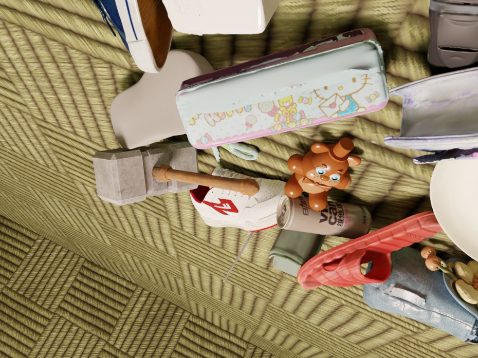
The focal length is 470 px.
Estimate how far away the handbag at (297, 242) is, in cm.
80.3
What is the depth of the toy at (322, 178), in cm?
64.9
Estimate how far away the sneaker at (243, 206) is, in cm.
83.3
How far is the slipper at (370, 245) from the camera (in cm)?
69.7
